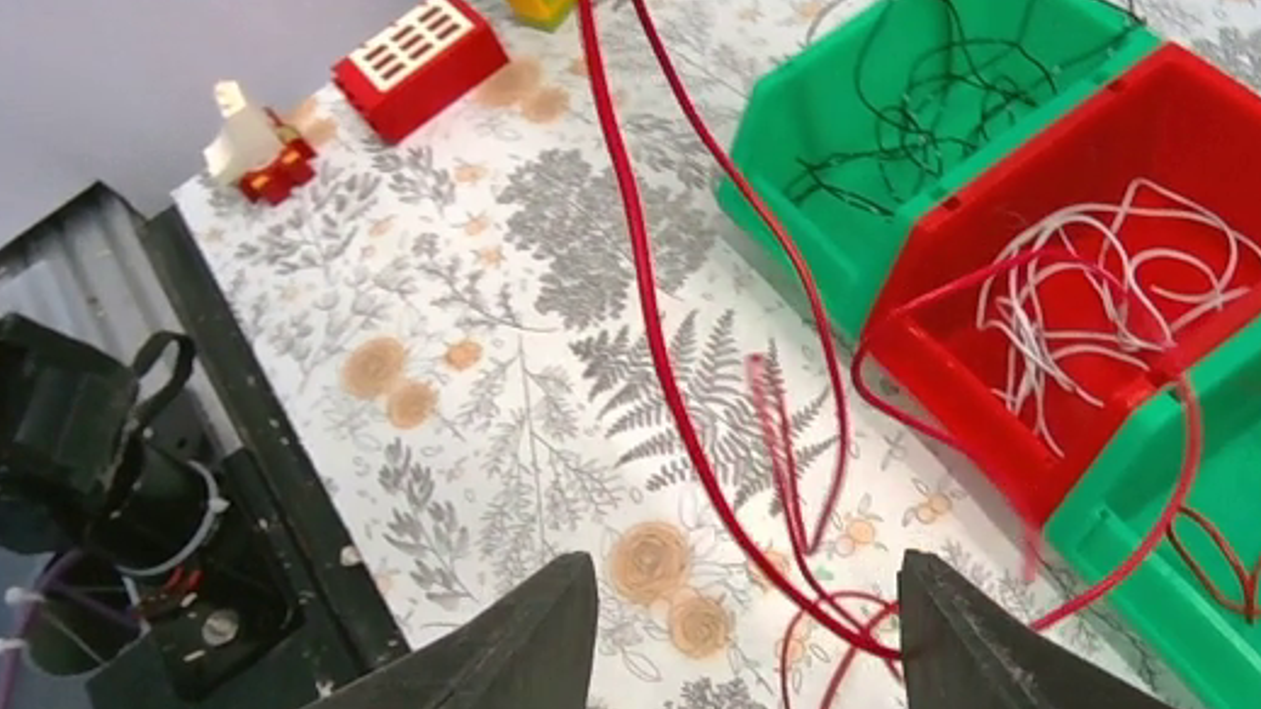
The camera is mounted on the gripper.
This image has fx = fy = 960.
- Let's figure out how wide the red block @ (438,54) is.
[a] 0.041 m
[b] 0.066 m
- [b] 0.066 m
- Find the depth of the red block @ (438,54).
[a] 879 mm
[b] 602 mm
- [b] 602 mm
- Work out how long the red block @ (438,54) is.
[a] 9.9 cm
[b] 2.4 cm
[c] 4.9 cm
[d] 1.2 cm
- [a] 9.9 cm
